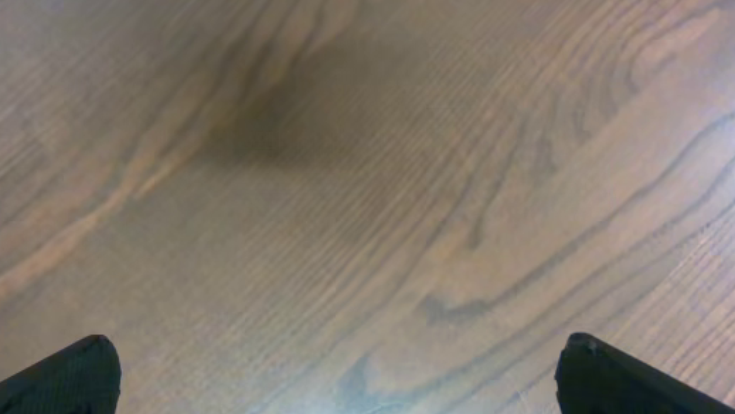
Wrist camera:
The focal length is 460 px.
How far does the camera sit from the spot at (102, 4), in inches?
~13 inches.
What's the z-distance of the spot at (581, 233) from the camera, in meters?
~0.32 meters.
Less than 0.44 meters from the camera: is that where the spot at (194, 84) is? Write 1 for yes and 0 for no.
1
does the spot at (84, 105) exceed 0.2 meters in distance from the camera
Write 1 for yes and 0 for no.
1
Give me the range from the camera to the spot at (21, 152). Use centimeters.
~31 centimeters.
